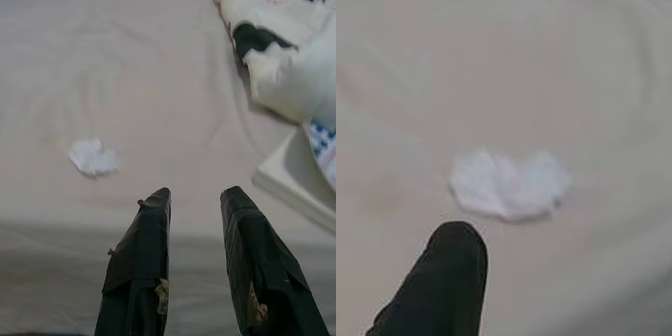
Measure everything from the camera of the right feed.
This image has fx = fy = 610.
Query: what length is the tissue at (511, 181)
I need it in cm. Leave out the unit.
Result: 7.2
